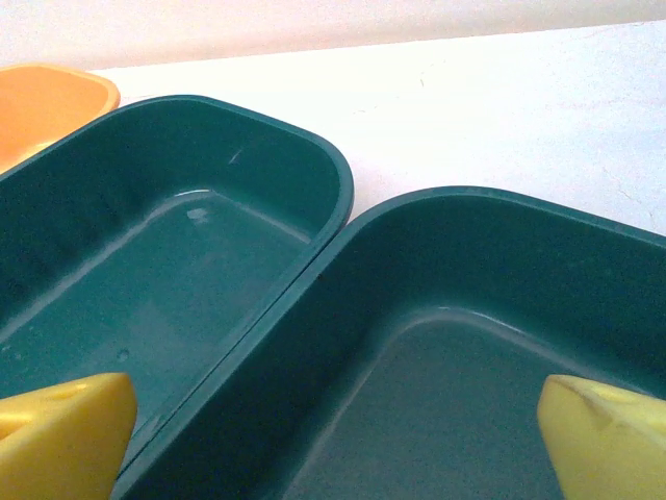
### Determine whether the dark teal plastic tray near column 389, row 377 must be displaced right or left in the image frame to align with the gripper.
left

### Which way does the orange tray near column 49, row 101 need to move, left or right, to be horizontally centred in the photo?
right

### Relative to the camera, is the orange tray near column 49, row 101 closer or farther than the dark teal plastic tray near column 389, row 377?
farther

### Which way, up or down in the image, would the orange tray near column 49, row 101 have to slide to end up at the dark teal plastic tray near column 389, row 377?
down

